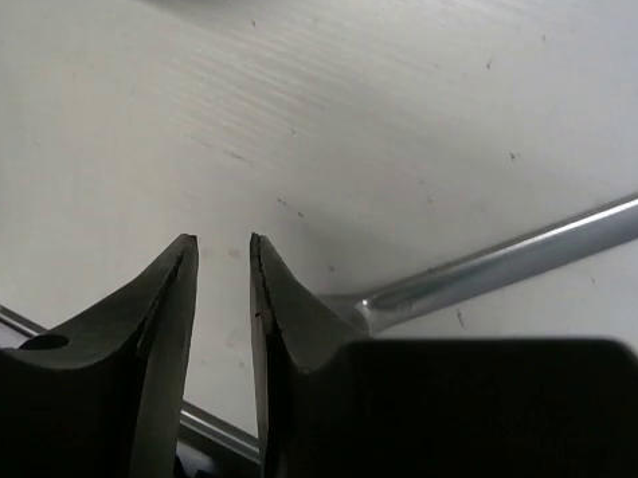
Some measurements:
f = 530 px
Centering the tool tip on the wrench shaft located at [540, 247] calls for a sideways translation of 138 millimeters right.
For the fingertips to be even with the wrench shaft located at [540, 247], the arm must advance 46 millimeters.
